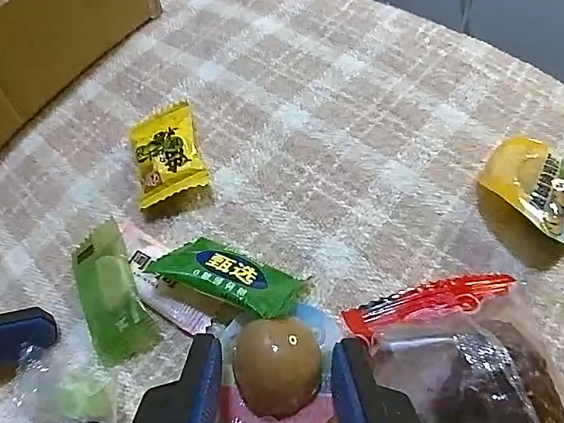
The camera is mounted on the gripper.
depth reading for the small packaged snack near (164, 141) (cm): 17.0
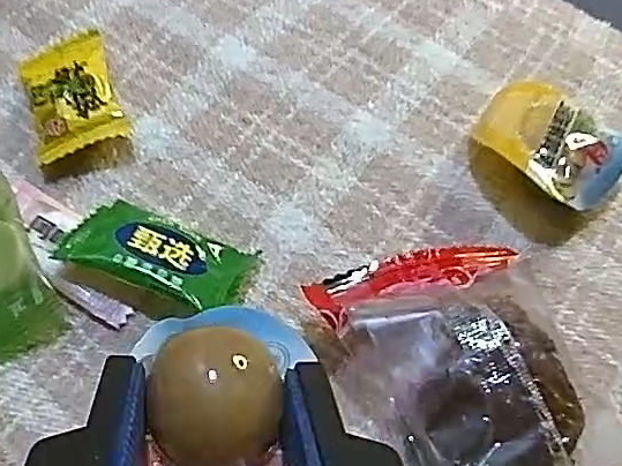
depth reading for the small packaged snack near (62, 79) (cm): 20.4
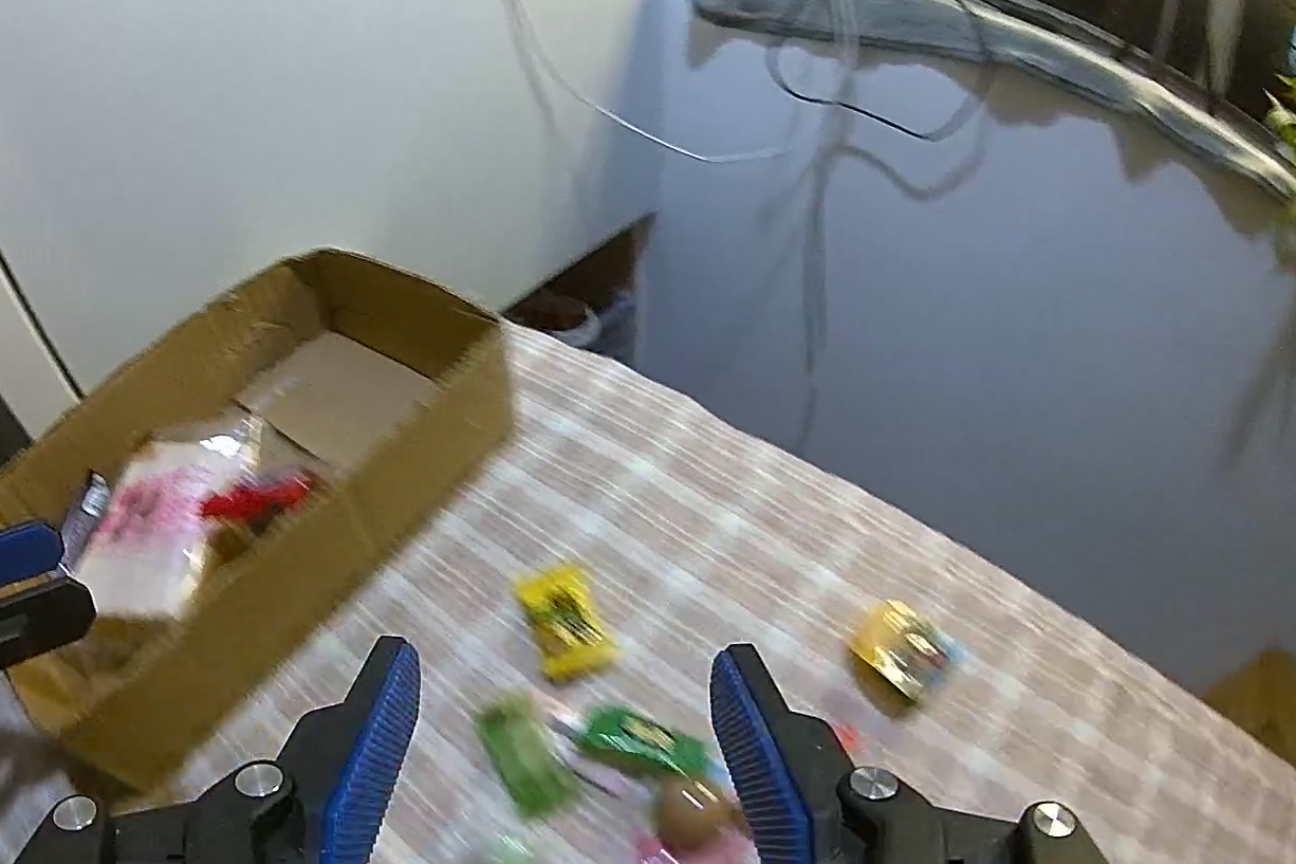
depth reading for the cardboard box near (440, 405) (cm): 25.4
